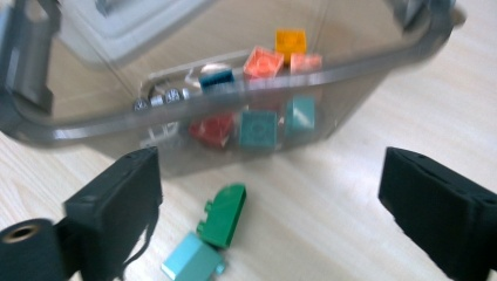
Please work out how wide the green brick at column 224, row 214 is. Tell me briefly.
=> 2.7cm wide.
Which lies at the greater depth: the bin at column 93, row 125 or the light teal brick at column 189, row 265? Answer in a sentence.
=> The light teal brick is deeper.
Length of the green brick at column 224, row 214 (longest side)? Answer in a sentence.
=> That's around 4.7cm.
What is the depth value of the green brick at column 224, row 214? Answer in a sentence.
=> I'd say 18.9cm.
